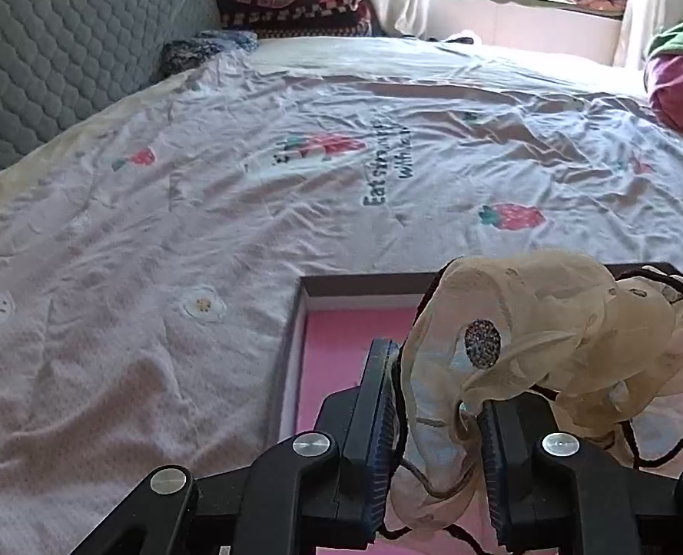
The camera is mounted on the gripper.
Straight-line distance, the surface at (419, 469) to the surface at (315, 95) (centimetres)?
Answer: 79.7 centimetres.
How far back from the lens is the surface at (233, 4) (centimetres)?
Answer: 163.4 centimetres.
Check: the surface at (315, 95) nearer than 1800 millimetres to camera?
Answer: Yes.
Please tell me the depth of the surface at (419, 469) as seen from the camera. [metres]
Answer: 0.093 metres.
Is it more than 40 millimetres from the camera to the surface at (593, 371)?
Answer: Yes.
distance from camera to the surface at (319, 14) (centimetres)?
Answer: 168.2 centimetres.
